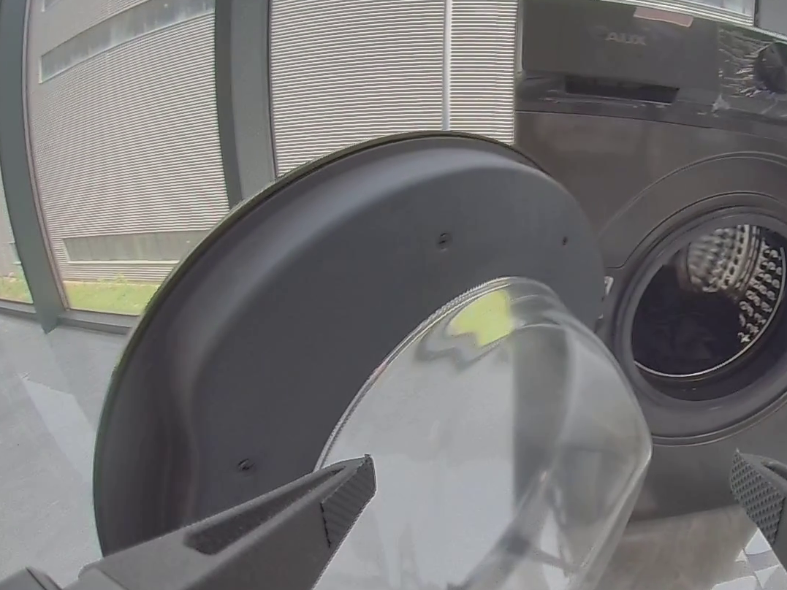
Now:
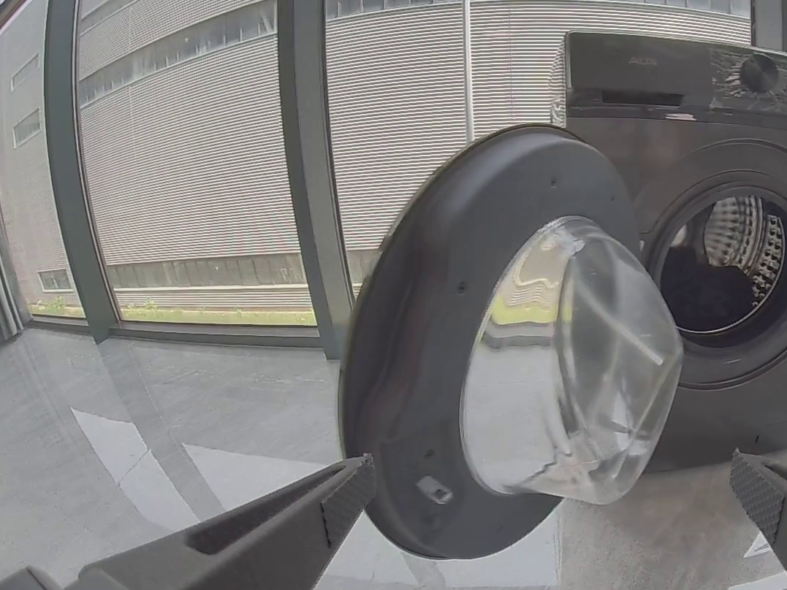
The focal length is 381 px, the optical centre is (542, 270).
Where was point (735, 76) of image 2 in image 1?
[748, 69]
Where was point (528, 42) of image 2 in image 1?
[503, 19]
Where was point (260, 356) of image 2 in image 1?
hidden
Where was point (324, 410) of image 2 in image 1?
hidden
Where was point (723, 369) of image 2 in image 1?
[702, 420]
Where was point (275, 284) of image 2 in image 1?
hidden
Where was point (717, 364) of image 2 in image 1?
[696, 415]
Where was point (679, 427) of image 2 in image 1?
[646, 480]
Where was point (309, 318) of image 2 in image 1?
hidden
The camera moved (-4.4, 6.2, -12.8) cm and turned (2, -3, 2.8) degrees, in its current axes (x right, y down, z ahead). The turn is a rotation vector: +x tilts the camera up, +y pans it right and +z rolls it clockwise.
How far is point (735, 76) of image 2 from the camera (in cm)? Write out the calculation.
Same point in image 1: (748, 69)
Lens distortion: too large to triangulate
Depth ≈ 48.3 cm
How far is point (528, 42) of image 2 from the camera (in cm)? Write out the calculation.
Same point in image 1: (503, 19)
Lens distortion: too large to triangulate
Depth ≈ 104.1 cm
